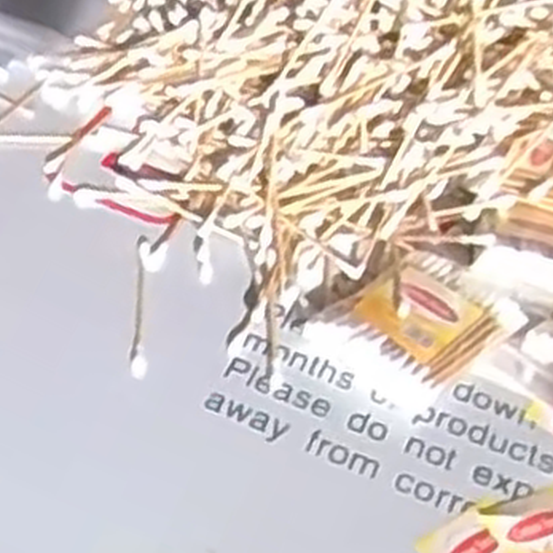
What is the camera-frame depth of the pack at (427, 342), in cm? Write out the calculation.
Edge pixels: (302, 336), (525, 319)
Real size across the line of sight: about 9.3 cm
Size in the image = sqrt((525 - 302)^2 + (336 - 319)^2) = 224 px
Focal length: about 1090 px
Depth = focal length * real size / size in the image = 1090 * 9.3 / 224 = 45.3 cm
